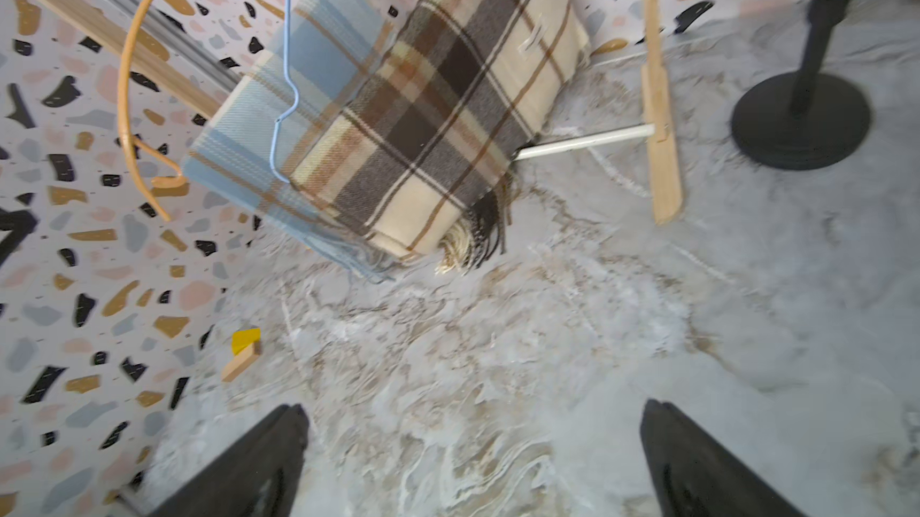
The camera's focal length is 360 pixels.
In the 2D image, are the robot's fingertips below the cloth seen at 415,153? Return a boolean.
True.

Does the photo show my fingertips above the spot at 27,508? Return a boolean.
True.

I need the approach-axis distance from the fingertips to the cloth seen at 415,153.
Close to 12 in.

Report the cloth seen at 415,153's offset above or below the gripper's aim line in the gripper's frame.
It's 1 in down.

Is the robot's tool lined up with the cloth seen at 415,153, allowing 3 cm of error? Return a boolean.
False

